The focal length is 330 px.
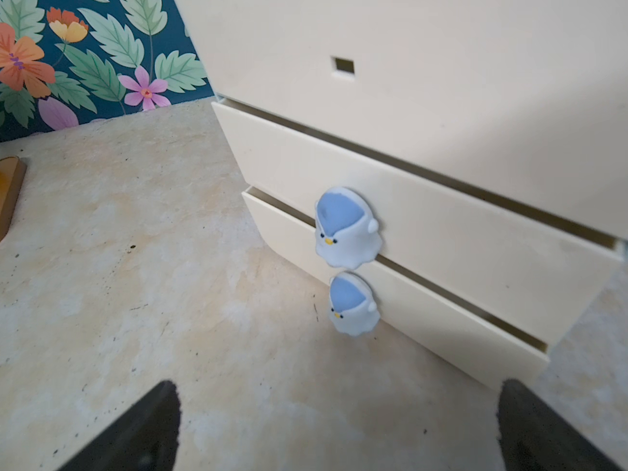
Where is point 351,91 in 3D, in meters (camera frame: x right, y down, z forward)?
(0.012, -0.042, 0.100)

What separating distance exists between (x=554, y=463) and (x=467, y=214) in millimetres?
60

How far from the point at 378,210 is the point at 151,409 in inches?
3.68

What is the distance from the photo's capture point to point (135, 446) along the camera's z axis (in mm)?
79

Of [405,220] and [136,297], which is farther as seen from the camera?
[136,297]

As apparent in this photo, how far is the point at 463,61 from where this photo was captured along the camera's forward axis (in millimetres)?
74

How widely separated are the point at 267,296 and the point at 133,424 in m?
0.140

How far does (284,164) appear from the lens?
15.3 cm

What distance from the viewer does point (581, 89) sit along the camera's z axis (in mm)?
63

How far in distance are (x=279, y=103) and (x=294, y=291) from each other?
0.123m

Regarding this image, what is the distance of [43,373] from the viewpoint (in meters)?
0.212

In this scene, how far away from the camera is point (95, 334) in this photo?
0.223m

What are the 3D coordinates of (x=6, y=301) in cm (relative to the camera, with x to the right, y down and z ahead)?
(-23.3, 4.6, 25.4)

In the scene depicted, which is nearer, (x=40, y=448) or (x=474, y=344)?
(x=474, y=344)

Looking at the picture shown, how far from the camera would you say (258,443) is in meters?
0.169

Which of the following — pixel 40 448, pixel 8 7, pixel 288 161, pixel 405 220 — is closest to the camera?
pixel 405 220

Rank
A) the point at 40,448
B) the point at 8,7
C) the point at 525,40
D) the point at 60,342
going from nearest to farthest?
the point at 525,40 → the point at 40,448 → the point at 60,342 → the point at 8,7

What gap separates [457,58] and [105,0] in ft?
1.379

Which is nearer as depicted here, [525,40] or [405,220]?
[525,40]

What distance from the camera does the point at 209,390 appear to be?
188 millimetres

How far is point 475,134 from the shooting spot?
82mm

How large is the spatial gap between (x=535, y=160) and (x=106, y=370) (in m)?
0.241

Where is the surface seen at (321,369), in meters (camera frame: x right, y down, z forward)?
(0.004, 0.069, 0.185)
